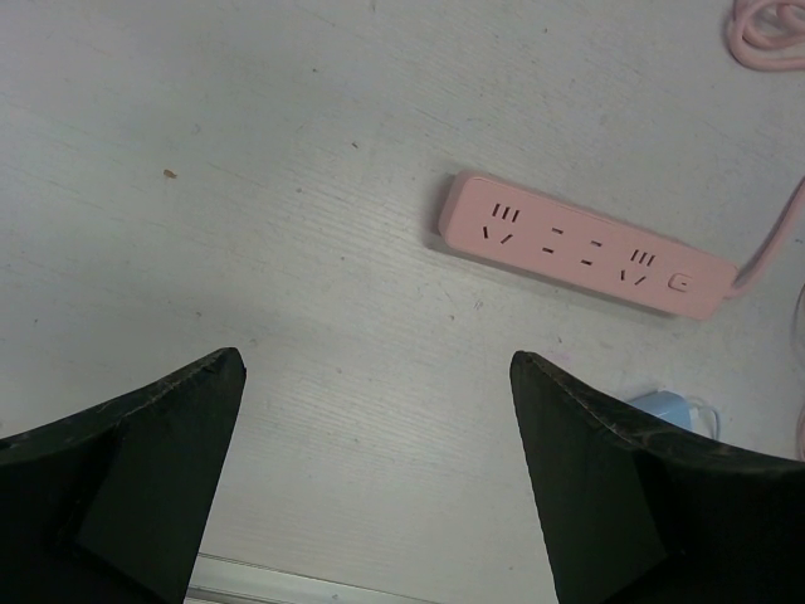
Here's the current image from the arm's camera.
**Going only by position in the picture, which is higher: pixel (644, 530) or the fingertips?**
the fingertips

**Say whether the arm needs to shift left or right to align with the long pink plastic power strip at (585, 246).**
right

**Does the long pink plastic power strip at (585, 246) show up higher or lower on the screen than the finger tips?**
higher

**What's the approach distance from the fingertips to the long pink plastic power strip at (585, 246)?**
roughly 0.139 metres

